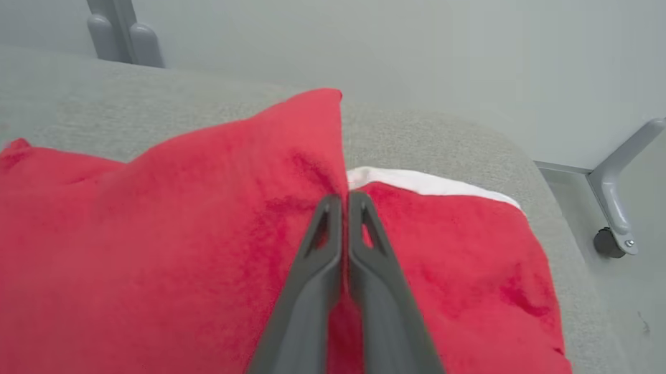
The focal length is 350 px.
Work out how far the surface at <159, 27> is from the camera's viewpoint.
Roughly 543 mm.
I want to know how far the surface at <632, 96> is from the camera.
I'd estimate 644 mm.
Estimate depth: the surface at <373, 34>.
It's about 552 mm away.
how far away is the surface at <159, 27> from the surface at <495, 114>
About 616 mm.
